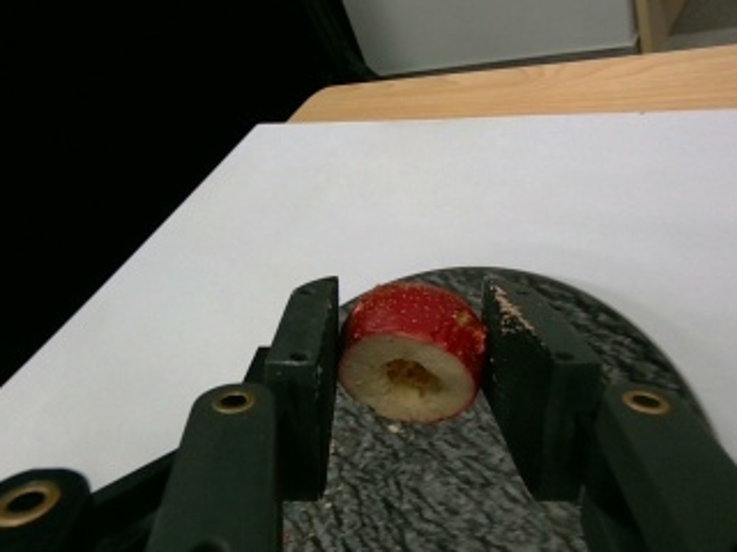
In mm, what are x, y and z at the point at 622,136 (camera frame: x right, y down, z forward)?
(146, -80, 285)

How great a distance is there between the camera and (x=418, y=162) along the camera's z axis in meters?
0.37

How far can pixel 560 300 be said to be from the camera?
21.1 cm

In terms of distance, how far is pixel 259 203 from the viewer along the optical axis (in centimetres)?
44.5

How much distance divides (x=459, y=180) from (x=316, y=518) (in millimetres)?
221

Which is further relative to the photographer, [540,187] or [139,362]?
[139,362]

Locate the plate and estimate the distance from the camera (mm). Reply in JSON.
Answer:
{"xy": [625, 334], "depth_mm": 188}

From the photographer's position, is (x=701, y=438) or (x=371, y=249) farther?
(x=371, y=249)

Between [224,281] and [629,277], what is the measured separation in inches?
11.10

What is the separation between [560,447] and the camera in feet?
0.24

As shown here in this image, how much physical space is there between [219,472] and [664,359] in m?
0.17

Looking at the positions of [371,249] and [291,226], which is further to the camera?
[291,226]

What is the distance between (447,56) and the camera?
1.29 m

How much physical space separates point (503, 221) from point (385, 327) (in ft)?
0.71

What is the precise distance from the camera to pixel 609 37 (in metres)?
1.05

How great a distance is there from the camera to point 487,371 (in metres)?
0.10

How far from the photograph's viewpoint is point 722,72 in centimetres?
30.6

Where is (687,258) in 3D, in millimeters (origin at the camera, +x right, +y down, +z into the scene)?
(142, -8, 220)
